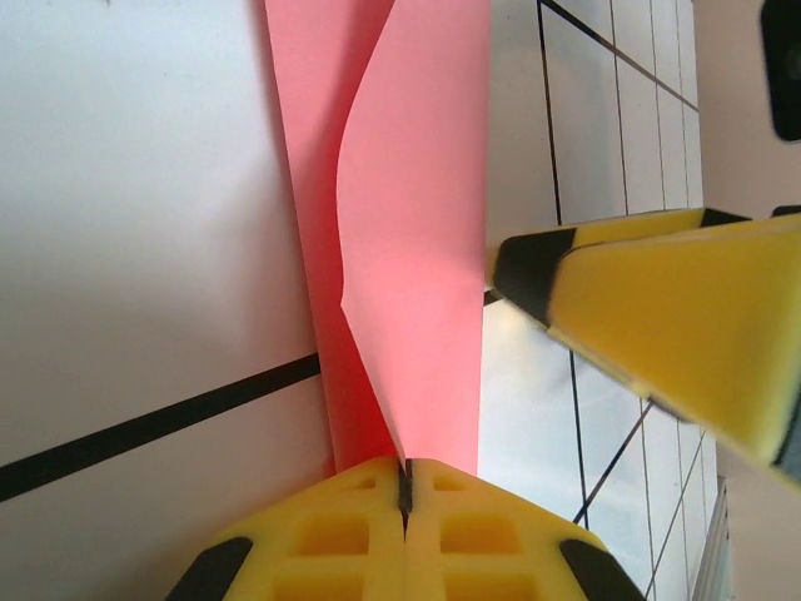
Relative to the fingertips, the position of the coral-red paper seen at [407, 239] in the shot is higher.
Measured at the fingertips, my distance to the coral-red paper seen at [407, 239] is 47 millimetres.
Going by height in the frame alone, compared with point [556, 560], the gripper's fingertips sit higher.
